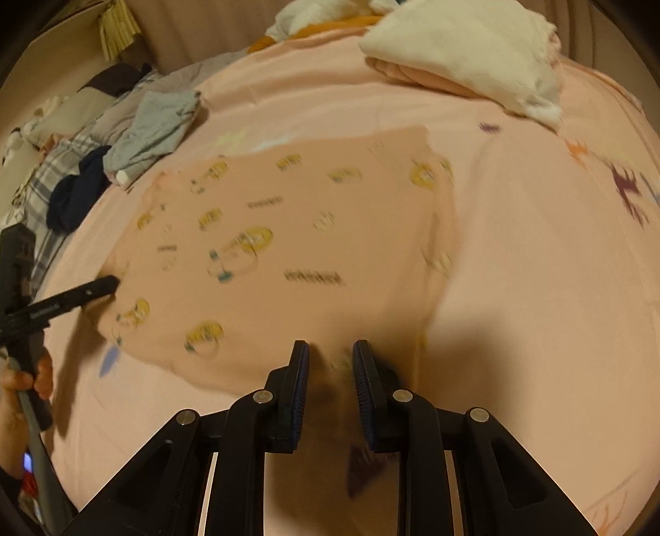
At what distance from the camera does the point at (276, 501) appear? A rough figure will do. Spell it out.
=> eighty-two millimetres
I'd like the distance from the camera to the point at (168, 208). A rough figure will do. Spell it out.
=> two hundred forty-two millimetres
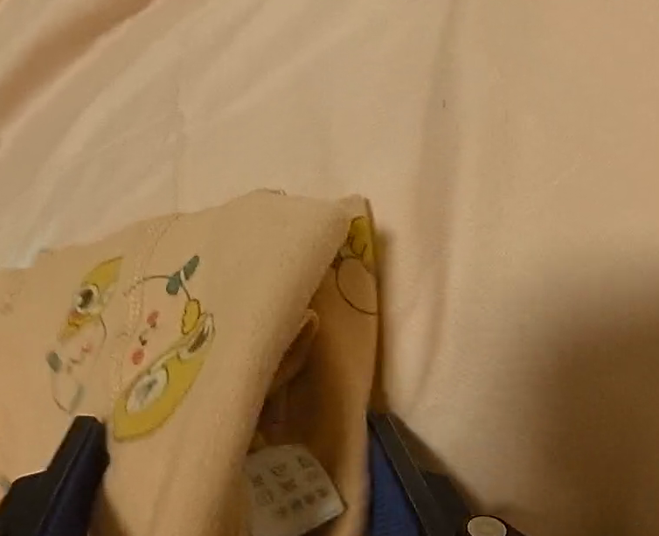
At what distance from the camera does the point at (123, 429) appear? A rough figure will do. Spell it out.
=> one hundred five millimetres
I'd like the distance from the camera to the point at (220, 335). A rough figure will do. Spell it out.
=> one hundred six millimetres
